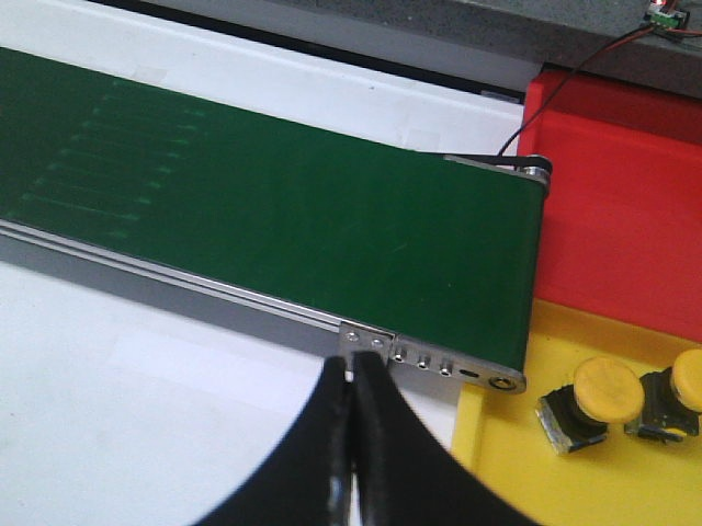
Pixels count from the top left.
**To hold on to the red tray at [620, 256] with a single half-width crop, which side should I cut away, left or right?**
Left

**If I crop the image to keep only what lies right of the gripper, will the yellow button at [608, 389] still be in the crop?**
Yes

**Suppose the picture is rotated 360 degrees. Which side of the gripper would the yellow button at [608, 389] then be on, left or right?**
Right

